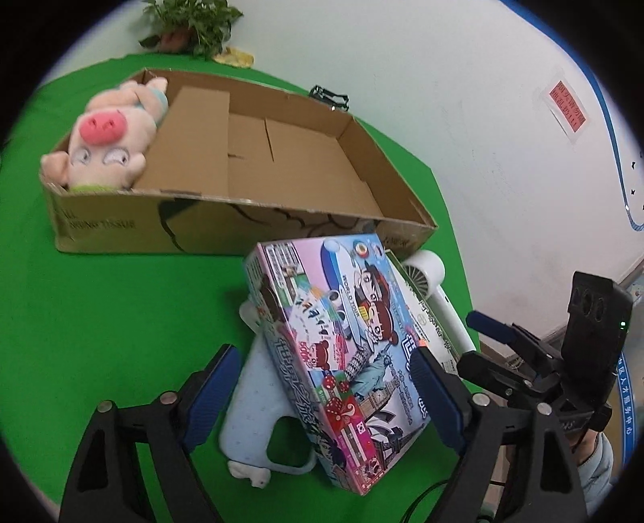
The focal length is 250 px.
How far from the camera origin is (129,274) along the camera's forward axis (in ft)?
0.536

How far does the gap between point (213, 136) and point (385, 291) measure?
0.749 ft

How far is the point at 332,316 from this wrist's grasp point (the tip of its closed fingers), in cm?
3.2

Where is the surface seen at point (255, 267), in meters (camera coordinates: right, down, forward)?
(-0.044, -0.005, 0.154)

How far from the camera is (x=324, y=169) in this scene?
39.9 cm

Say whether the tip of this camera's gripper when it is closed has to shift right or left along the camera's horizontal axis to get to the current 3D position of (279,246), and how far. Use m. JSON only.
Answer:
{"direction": "left", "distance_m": 0.029}

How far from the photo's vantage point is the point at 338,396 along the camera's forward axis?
140mm

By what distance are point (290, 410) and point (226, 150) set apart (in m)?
0.235

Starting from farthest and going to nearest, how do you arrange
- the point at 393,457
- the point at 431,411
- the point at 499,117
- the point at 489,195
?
the point at 489,195, the point at 499,117, the point at 393,457, the point at 431,411

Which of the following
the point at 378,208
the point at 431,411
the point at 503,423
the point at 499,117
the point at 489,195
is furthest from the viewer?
the point at 489,195

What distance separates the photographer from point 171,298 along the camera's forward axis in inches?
6.91

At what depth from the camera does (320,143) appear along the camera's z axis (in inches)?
17.83

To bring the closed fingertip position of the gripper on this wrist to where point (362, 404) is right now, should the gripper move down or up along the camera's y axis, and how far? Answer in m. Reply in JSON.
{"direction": "down", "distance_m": 0.050}

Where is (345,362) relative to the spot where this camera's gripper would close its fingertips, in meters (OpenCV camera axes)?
(0.014, 0.021, 0.022)

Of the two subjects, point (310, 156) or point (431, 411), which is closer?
point (431, 411)

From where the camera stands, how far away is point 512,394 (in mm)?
106

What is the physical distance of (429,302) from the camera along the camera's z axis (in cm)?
30.4

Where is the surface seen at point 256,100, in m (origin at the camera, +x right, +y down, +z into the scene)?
(-0.132, -0.339, 0.374)

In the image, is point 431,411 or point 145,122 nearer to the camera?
point 431,411

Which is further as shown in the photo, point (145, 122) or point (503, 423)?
point (145, 122)

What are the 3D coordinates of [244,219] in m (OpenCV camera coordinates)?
(-0.064, -0.045, 0.188)

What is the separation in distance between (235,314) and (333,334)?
92mm

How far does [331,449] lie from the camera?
130 mm

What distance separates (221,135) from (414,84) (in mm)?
906

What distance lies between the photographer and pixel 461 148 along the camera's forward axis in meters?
0.826

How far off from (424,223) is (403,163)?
0.524 metres

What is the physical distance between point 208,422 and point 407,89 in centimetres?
109.4
